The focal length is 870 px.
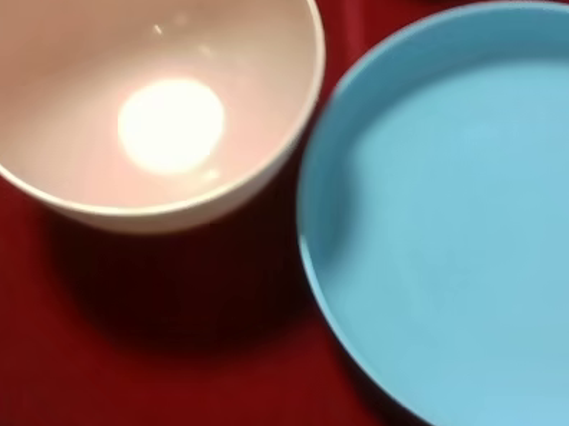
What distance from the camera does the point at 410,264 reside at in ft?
1.279

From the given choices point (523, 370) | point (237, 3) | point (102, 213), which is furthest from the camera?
point (237, 3)

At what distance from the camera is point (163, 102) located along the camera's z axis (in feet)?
1.384

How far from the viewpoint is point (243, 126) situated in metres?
0.409

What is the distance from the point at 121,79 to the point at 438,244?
0.170 metres

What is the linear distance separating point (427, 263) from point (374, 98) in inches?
3.22

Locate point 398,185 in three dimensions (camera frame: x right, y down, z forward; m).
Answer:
(0.053, -0.013, 0.405)

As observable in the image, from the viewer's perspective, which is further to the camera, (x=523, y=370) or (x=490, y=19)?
(x=490, y=19)

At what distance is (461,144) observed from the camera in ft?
1.356

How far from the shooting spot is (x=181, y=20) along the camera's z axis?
419 millimetres

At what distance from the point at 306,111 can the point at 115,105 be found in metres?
0.119

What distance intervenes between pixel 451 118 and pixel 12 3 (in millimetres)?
205

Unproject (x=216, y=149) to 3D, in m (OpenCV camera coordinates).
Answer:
(-0.032, -0.030, 0.411)

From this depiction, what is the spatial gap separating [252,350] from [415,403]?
0.075 m

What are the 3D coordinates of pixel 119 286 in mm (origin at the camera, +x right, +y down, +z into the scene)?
(-73, 33, 391)

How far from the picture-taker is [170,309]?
1.268ft

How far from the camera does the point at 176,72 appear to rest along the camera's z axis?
0.426m

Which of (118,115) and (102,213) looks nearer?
(102,213)

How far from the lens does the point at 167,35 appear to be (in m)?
0.423

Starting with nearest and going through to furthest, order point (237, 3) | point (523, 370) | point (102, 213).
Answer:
1. point (102, 213)
2. point (523, 370)
3. point (237, 3)

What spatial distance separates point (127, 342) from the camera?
38.1cm

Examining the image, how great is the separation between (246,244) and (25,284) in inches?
3.89

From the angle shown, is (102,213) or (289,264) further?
(289,264)
